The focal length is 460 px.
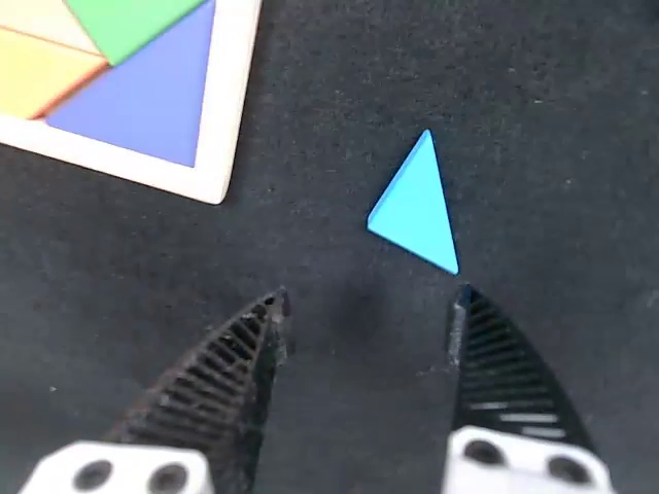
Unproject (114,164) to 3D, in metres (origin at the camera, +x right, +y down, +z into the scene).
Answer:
(-0.072, -0.027, 0.149)

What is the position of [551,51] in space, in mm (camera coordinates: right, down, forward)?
(56, -52, 124)

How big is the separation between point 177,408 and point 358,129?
0.09 meters

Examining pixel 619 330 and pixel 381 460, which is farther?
pixel 381 460

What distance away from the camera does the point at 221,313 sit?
0.18 metres

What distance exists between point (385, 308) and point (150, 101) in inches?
4.02

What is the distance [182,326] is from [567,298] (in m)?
0.14

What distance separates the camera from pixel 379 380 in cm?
18.6

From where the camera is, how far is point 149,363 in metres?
0.19

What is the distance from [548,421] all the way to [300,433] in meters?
0.14

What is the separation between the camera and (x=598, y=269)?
0.15m

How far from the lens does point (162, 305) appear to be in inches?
7.01

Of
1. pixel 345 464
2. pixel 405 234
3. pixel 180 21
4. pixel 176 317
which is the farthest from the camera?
pixel 345 464

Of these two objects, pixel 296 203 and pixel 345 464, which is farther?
pixel 345 464

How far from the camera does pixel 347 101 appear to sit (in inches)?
5.30

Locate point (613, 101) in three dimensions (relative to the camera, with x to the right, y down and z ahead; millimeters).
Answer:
(75, -40, 129)

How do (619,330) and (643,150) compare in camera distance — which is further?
(619,330)

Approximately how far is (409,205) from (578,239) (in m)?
0.06

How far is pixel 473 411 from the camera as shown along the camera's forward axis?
87mm

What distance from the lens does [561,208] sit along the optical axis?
144mm

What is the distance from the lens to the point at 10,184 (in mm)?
159

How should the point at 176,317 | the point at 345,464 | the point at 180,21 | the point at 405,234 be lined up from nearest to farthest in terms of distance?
the point at 180,21
the point at 405,234
the point at 176,317
the point at 345,464

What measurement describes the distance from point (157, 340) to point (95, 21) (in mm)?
116
